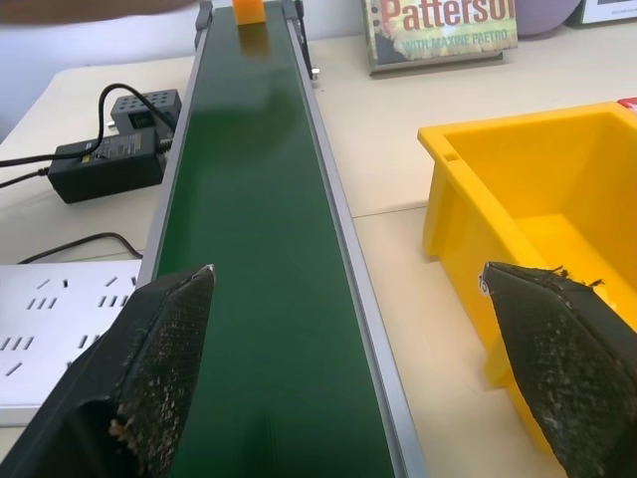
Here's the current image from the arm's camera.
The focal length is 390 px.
Please verify whether the lens is less than 30 cm from point 204,187. (Y/N) -> Y.
Check whether the distance from the camera to the power strip at 50,320 exceeds 48 cm. (Y/N) -> N.
hey which is further back, point 437,159 or point 414,440
Tell me briefly. -> That would be point 437,159.
What is the depth value of point 462,238? Tell me briefly. -> Its depth is about 21.1 cm.
How far is point 201,229 from where the picture was taken? Tell me briefly. -> Around 19.4 cm.
how far apart point 461,214 and the power strip at 50,320
Tell me briefly. -> Estimated: 22.9 cm.
How much distance lies between point 201,229 and point 462,238, point to point? Tell me briefly. -> Approximately 13.6 cm.
